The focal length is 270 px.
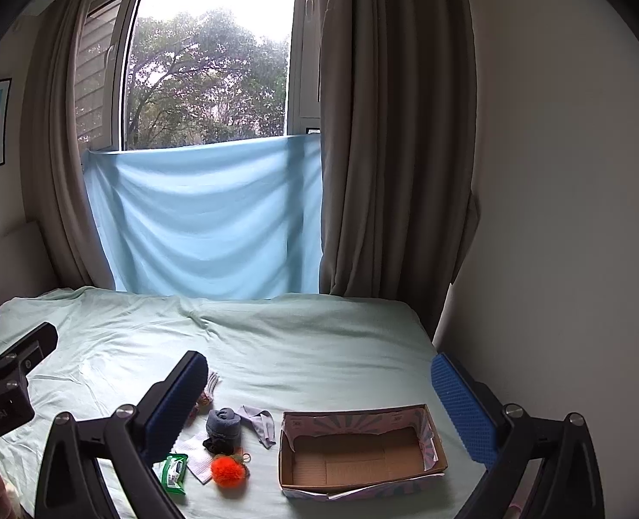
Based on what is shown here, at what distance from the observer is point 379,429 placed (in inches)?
19.69

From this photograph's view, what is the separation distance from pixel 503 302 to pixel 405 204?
1.575ft

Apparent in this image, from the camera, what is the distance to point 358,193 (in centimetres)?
83.2

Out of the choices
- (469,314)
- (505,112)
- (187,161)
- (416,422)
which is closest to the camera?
(416,422)

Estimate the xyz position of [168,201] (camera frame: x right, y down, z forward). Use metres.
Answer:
(-0.688, -0.280, 1.047)

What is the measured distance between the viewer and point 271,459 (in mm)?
454

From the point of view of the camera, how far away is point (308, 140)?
0.99 meters

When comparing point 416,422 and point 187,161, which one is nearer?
point 416,422

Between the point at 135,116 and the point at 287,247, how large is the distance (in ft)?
3.34

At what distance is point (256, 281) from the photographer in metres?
1.23

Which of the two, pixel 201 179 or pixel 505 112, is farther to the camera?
pixel 201 179

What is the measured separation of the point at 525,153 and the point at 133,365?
134.7 centimetres

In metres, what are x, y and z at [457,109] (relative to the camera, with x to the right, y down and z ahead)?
(0.494, -0.552, 0.744)

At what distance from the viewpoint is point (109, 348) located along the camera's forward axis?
67.7 centimetres

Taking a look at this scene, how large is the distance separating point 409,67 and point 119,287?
1.75 meters

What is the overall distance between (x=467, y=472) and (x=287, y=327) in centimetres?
69.5

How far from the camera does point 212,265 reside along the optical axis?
1184 millimetres

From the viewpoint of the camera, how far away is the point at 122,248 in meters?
1.12

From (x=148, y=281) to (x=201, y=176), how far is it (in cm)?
65.5

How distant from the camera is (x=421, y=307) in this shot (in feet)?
3.55

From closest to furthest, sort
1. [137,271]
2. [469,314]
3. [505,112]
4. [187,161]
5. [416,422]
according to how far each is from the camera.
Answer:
1. [416,422]
2. [505,112]
3. [469,314]
4. [187,161]
5. [137,271]

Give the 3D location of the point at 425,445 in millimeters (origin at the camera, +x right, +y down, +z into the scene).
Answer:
(233, 398, 434)

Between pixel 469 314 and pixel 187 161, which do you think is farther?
pixel 187 161
